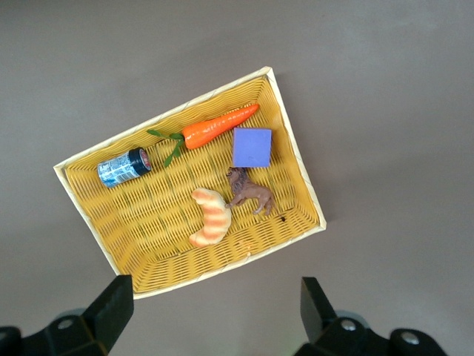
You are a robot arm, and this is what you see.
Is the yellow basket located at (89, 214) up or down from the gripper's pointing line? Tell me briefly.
It's down in the gripper's frame.
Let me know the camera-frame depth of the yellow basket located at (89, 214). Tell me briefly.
About 49.8 cm from the camera.
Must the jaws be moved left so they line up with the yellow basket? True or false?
True
